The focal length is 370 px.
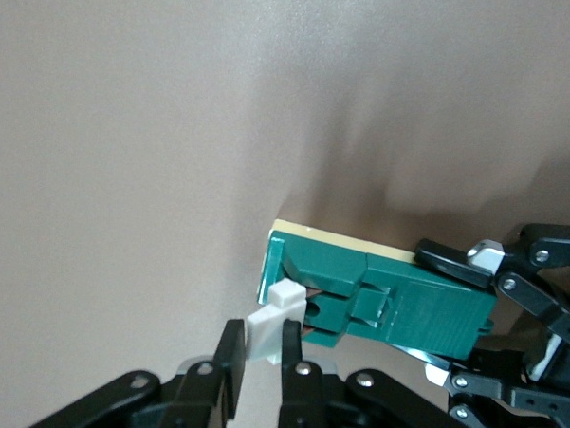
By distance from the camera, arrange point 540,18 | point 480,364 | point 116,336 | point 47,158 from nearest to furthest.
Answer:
point 540,18 < point 480,364 < point 47,158 < point 116,336

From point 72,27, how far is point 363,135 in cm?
16.3

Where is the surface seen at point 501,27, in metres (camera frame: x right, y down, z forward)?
(0.099, -0.085, 0.166)

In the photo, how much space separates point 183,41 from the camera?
18.5cm

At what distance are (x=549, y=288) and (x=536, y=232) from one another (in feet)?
0.105

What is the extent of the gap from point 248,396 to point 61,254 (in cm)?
16.0

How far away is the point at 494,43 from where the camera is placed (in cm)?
16.8

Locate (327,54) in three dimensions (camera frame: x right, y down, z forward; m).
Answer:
(0.021, -0.078, 0.179)

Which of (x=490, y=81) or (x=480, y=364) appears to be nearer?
(x=490, y=81)

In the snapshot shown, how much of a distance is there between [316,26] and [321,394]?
6.25 inches

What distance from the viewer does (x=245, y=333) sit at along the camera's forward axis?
6.69 inches

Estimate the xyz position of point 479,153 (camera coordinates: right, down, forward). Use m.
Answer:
(0.099, -0.031, 0.185)

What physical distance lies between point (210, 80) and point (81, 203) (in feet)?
0.369

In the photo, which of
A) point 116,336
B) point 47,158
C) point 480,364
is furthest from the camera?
point 116,336

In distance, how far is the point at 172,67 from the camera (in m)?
0.190

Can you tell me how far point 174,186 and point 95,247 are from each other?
71mm

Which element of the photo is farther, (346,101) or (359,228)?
(359,228)

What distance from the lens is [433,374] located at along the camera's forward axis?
0.656 ft

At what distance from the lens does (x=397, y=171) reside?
0.635ft

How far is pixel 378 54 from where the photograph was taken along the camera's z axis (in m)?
0.176

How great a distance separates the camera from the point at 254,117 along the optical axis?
7.62 inches

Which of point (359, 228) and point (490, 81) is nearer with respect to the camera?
point (490, 81)

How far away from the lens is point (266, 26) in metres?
0.178
